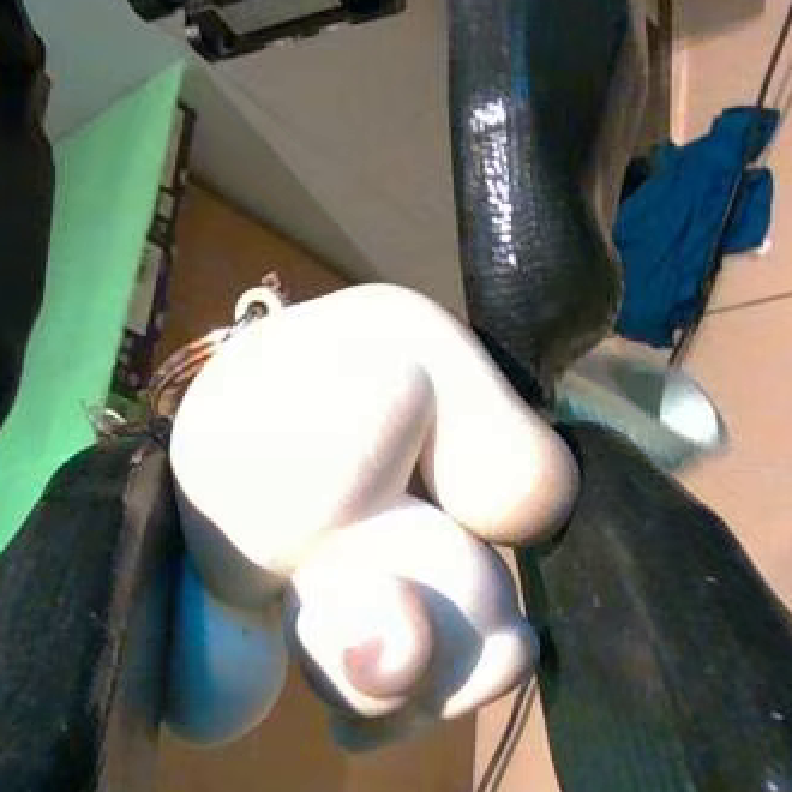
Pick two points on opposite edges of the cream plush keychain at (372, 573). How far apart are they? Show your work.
Actual size ≈ 4.1 cm
Opposite edges: (371, 742), (375, 286)
Size in the image = √((375 − 371)² + (742 − 286)²) = 456 px
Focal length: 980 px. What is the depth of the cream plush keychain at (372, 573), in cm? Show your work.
Depth = focal length × actual size ÷ size in the image = 980 × 4.1 ÷ 456 = 8.8 cm
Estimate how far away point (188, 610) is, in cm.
8.8
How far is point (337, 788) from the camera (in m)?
0.833
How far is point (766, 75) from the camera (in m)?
1.071
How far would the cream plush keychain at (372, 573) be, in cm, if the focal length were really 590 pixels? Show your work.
Depth = focal length × actual size ÷ size in the image = 590 × 4.1 ÷ 456 = 5.3 cm
